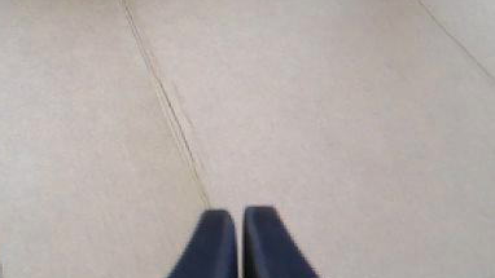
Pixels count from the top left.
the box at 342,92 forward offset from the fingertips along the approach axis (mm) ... 237
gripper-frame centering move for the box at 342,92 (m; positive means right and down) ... +0.062, +0.060
